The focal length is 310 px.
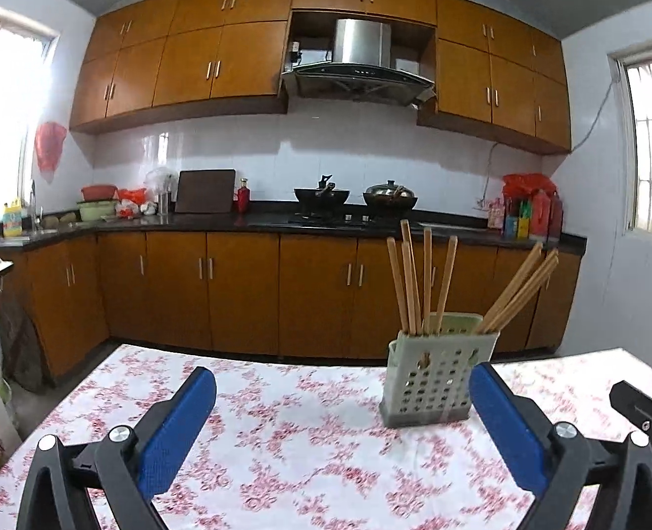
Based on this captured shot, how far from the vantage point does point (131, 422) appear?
30.5 centimetres

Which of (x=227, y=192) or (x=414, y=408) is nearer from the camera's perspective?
(x=414, y=408)

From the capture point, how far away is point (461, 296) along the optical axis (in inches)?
61.81

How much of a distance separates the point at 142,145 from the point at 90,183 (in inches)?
23.10

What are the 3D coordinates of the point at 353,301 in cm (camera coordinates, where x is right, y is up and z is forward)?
(13.9, -18.6, 156.1)

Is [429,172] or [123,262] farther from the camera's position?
[429,172]

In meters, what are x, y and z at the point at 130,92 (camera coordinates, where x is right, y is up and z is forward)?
(-1.291, 1.139, 1.457)

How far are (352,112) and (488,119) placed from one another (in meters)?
0.899

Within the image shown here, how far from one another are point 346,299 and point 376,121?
1236 mm

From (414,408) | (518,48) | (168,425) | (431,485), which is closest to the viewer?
(168,425)

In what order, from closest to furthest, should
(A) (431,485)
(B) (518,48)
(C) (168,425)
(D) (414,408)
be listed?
1. (C) (168,425)
2. (A) (431,485)
3. (D) (414,408)
4. (B) (518,48)

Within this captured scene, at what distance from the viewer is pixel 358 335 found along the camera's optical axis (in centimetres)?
160.7

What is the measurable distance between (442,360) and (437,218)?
73.34 inches

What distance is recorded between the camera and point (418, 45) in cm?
169.0

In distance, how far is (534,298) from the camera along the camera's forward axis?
1.580 m

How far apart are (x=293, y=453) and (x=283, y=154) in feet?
6.266

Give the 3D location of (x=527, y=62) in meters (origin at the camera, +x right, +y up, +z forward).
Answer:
(1.381, 1.462, 1.436)

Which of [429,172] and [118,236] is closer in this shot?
[118,236]

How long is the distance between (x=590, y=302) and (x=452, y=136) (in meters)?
1.507

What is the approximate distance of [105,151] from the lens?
1.885 meters

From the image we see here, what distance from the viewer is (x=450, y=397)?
0.354 meters

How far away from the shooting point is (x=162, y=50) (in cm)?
139.9

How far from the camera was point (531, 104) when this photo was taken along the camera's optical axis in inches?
59.49
